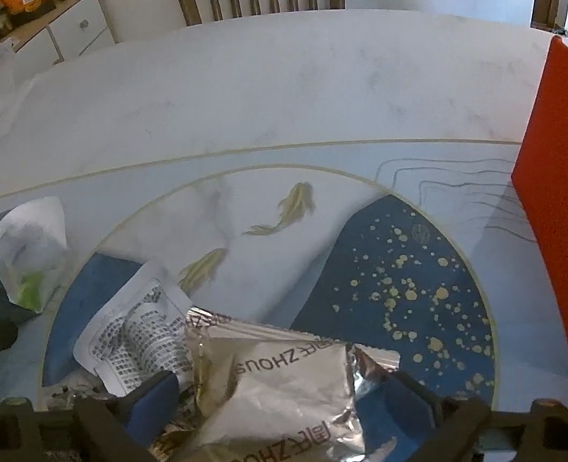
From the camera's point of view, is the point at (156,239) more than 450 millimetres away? No.
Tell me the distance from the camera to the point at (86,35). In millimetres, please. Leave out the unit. 858
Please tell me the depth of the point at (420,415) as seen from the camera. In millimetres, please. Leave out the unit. 94
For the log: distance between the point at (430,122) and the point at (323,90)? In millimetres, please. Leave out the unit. 89
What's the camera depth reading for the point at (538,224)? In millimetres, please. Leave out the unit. 191
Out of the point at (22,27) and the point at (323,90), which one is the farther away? point at (22,27)
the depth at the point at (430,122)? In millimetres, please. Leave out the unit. 269
